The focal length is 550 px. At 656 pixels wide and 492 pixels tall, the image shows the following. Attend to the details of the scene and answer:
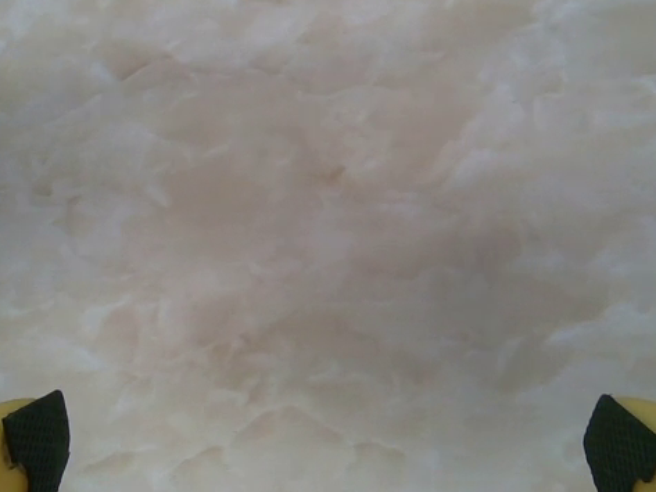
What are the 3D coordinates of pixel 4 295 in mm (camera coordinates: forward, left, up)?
(260, 155, -24)

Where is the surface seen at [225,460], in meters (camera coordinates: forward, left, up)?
(0.211, 0.039, -0.082)

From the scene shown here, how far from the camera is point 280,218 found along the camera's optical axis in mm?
246

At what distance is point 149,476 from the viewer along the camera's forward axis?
21.4 centimetres

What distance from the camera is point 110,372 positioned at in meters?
0.234

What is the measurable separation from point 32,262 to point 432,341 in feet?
0.635

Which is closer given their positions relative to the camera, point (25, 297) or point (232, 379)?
point (232, 379)

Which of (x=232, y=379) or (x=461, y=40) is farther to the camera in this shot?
(x=461, y=40)

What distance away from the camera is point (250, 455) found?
21.0 cm

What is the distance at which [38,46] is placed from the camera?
0.325 metres

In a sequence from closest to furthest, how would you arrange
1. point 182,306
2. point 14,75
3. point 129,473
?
point 129,473 → point 182,306 → point 14,75

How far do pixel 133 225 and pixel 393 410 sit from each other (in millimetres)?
148

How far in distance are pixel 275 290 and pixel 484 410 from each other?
9.5 cm

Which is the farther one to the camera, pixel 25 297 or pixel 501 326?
pixel 25 297

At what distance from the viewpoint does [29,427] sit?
0.085 m

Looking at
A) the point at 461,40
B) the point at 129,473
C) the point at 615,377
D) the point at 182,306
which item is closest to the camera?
the point at 615,377

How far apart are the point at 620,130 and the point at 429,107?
8.2 cm

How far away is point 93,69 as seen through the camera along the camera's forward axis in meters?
0.307

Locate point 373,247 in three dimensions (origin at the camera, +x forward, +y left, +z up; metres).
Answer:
(0.231, -0.019, 0.000)

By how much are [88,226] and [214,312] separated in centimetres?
8.5

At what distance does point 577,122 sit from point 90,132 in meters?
0.242

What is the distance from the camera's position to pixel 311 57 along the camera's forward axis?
0.278 meters

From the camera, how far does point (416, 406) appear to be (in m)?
0.204
